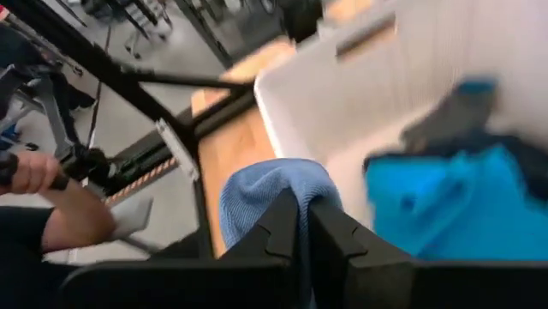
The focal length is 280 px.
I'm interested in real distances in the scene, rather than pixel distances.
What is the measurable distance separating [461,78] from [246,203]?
0.445 metres

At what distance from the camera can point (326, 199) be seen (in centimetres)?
9.3

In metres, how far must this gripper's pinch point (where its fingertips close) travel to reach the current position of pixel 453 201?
0.241

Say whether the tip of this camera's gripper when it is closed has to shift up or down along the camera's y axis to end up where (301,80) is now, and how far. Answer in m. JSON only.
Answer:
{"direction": "up", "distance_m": 0.117}

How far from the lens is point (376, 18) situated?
1.074 ft

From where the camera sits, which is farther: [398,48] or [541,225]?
[398,48]

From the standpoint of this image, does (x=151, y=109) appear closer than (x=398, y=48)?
No

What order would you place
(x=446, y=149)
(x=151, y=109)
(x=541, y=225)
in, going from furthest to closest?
(x=151, y=109) → (x=446, y=149) → (x=541, y=225)

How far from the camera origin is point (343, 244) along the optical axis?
0.064 meters

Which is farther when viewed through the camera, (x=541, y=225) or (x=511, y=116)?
(x=511, y=116)

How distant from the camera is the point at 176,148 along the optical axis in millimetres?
601

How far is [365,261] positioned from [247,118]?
0.599m

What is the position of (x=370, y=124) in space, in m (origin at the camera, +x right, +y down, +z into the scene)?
(0.162, -0.049, 0.461)

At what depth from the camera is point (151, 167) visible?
26.99 inches

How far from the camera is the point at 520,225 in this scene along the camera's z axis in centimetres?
25.6

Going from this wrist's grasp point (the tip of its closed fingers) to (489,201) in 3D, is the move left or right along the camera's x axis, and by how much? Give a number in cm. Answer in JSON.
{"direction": "right", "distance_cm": 20.2}

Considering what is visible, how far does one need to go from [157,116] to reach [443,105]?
544 millimetres

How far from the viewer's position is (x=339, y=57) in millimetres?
362

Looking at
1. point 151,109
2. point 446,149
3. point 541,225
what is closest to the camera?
point 541,225

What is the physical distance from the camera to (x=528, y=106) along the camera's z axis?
34.5cm

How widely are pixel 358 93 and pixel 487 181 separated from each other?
200mm

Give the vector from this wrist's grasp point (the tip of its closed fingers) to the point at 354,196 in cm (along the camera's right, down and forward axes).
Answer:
(11.6, 4.7, 32.4)

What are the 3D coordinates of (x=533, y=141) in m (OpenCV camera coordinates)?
(0.327, -0.016, 0.344)

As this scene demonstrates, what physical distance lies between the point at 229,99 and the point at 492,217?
1.806ft

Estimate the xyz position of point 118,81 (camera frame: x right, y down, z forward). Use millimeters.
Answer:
(-300, -140, 534)

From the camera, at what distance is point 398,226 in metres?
0.308

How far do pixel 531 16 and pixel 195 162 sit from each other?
592 millimetres
